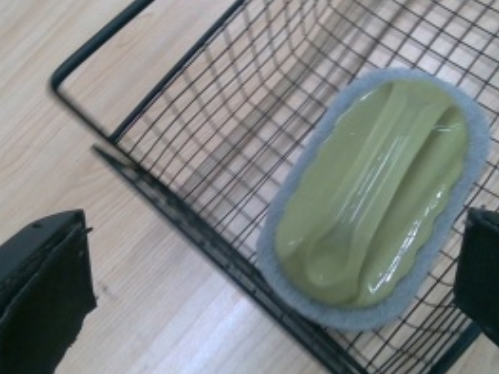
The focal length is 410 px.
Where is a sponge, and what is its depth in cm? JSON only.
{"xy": [369, 202], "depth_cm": 16.8}
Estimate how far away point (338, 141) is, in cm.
19.0
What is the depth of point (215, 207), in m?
0.236
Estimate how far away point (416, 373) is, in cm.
19.2
